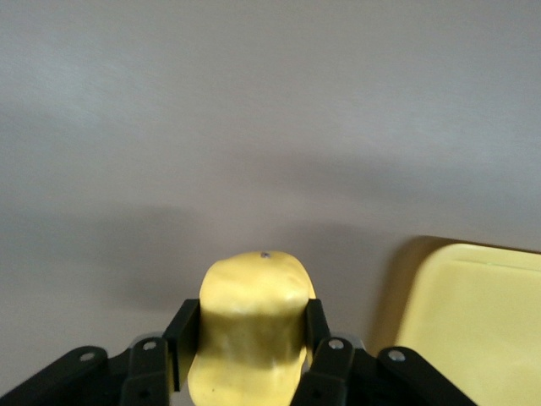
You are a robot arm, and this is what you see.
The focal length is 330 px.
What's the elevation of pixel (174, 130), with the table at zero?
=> About 0 mm.
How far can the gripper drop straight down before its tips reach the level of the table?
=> About 129 mm.
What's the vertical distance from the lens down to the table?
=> About 275 mm.
